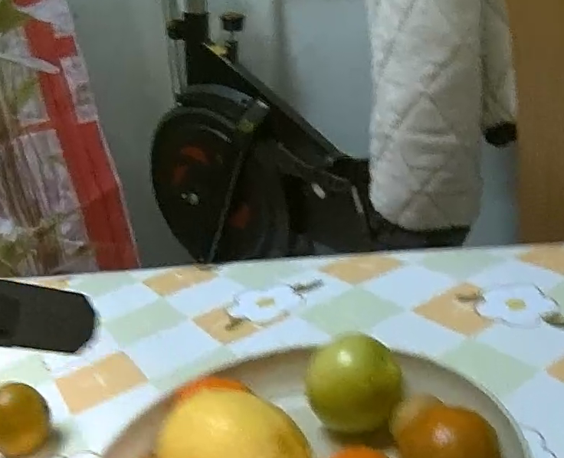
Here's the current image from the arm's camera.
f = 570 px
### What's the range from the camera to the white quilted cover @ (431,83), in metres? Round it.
~0.73 m

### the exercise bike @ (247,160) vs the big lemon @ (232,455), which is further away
The exercise bike

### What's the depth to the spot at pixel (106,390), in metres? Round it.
~0.35 m

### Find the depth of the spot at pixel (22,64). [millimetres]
~1023 mm

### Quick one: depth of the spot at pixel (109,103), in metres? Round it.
~1.56 m

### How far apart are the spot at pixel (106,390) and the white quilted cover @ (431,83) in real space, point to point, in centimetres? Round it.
~57 cm

